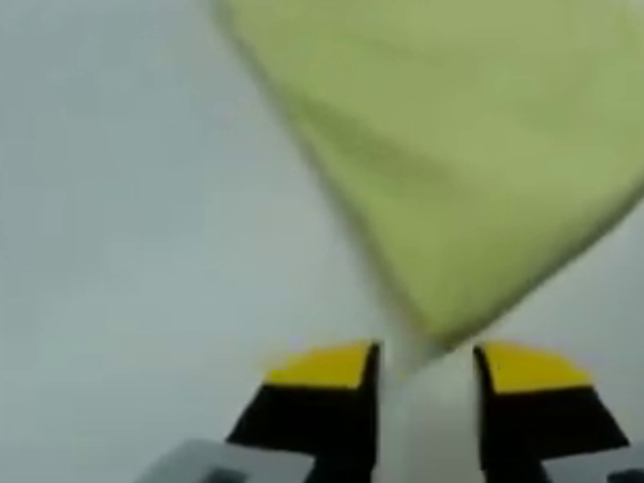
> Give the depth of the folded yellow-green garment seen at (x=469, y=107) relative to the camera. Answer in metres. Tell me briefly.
In camera coordinates, the folded yellow-green garment seen at (x=469, y=107) has a depth of 0.201 metres.
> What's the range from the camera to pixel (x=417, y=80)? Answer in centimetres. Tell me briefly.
In camera coordinates, pixel (x=417, y=80) has a depth of 20.3 centimetres.
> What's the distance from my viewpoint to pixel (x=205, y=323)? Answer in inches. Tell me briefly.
Pixel (x=205, y=323) has a depth from the camera of 5.9 inches.
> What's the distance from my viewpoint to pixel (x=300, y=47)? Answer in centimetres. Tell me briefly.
From the viewpoint of this photo, pixel (x=300, y=47) is 20.3 centimetres away.
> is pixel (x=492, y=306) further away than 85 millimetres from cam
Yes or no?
yes
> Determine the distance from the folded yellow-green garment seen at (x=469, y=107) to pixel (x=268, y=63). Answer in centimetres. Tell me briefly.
The straight-line distance between the folded yellow-green garment seen at (x=469, y=107) and pixel (x=268, y=63) is 10.0 centimetres.
